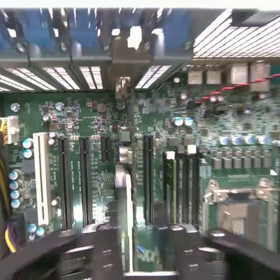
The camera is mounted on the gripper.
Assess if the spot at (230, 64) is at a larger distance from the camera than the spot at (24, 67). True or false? True
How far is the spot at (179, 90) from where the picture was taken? ~229 mm
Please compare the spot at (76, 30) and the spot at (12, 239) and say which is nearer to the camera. The spot at (76, 30)
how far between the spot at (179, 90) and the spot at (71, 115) ~107 mm
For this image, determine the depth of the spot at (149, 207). ~231 mm
